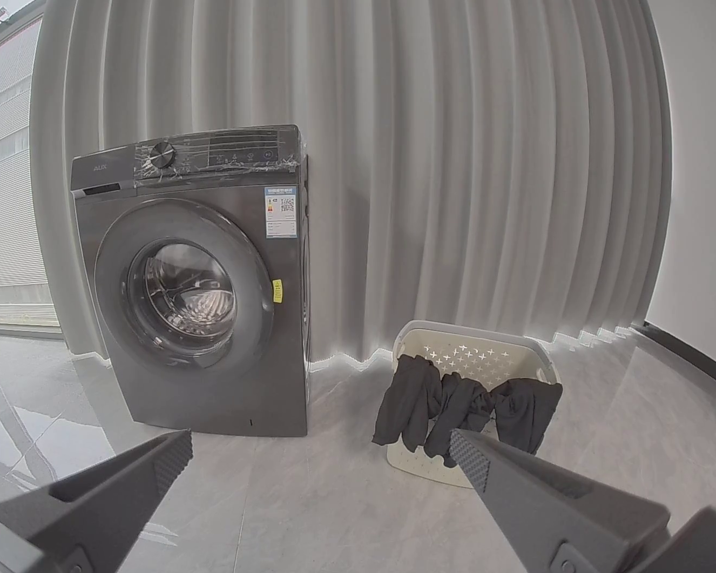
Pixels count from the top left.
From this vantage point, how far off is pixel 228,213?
Close to 552mm.
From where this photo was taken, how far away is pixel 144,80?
Around 715mm.
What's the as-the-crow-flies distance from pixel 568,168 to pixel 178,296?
It comes to 1686mm.
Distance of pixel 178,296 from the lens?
712mm from the camera.
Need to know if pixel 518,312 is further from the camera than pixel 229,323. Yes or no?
Yes.
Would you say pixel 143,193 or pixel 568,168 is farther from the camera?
Pixel 568,168 is more distant.
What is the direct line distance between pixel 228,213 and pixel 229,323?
270mm or so.
